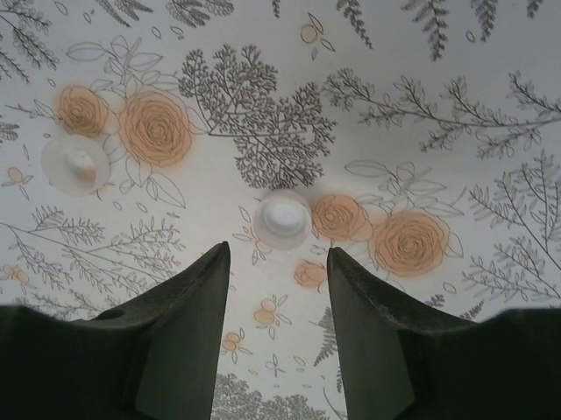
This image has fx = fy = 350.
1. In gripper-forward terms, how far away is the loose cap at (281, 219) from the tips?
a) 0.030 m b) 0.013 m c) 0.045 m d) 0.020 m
a
